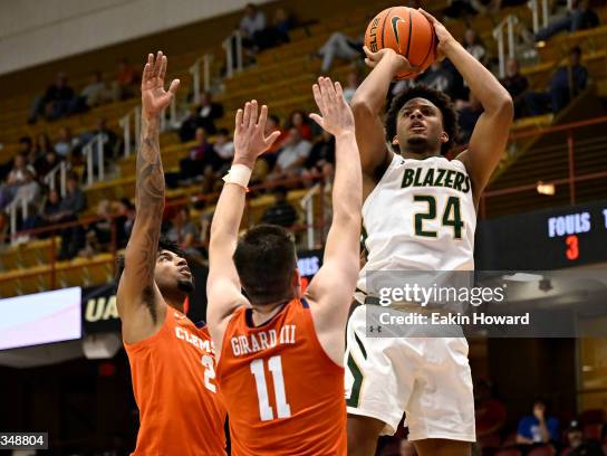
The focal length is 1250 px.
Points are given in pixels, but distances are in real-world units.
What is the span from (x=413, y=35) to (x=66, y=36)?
1860cm

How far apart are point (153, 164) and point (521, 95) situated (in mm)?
9844

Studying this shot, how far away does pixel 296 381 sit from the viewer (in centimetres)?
390

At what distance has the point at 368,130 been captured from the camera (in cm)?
562

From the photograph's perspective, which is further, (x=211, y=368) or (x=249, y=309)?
(x=211, y=368)

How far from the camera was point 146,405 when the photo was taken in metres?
5.22

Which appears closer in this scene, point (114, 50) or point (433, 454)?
point (433, 454)

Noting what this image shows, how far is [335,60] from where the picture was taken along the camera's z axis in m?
18.3

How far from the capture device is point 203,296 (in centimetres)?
1344

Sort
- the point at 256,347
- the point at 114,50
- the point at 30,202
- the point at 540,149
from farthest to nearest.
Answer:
the point at 114,50 > the point at 30,202 > the point at 540,149 > the point at 256,347

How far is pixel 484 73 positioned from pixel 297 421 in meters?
2.42

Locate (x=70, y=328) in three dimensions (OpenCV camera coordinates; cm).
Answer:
(-266, 114, 1429)

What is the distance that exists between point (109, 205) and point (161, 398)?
41.6ft

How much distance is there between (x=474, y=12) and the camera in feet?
57.0

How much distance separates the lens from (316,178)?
1402cm

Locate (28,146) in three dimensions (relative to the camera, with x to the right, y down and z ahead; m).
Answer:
(-4.62, -1.36, 20.99)

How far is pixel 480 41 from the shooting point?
1565 centimetres

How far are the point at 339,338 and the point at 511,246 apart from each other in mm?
8067

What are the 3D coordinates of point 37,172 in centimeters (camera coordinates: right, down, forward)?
(-428, -89, 2010)

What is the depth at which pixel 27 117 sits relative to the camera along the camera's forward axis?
77.0 feet

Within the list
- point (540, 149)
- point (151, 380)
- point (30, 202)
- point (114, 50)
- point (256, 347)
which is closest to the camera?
point (256, 347)

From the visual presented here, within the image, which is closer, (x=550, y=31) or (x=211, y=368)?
(x=211, y=368)

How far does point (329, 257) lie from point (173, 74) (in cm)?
1825
